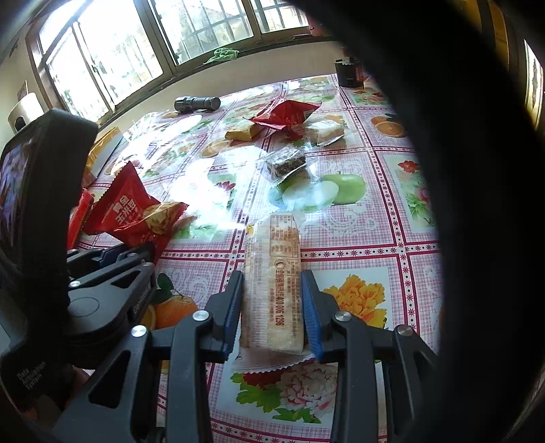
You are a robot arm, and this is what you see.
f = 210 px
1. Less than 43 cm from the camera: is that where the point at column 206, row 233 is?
Yes.
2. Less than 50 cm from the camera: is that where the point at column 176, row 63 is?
No.
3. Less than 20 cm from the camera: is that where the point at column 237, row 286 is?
Yes.
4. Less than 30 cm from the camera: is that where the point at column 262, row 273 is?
Yes.
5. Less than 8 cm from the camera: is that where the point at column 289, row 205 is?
No.
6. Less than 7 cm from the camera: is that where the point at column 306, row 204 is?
No.
